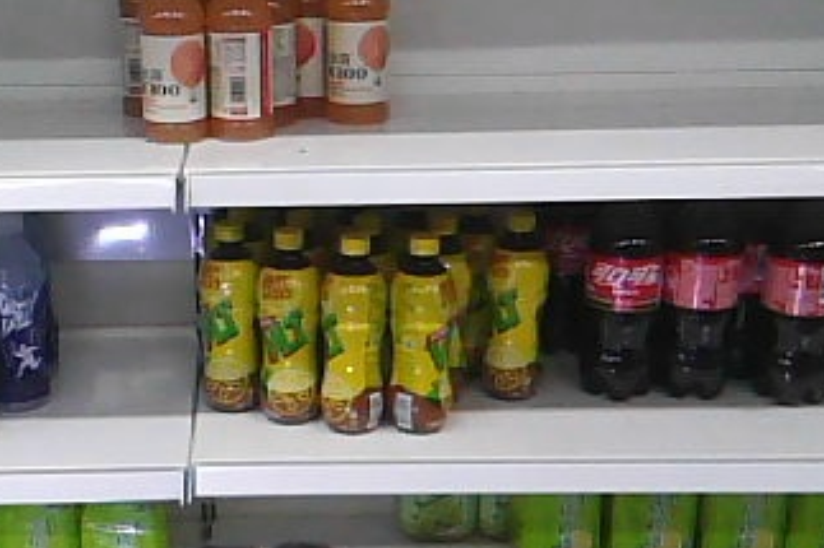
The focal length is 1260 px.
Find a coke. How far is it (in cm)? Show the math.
Position in the image: (628, 245)
Edges: (586, 297), (659, 303)
Span in pixels = sqrt((659 - 586)^2 + (303 - 297)^2) = 73 px
Actual span: about 7.5 cm
Distance from the camera = focal length * actual span / span in pixels = 1260 * 7.5 / 73 = 129.5 cm
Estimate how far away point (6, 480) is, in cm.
123.7
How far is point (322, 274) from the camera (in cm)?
128.1
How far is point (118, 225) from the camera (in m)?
1.514
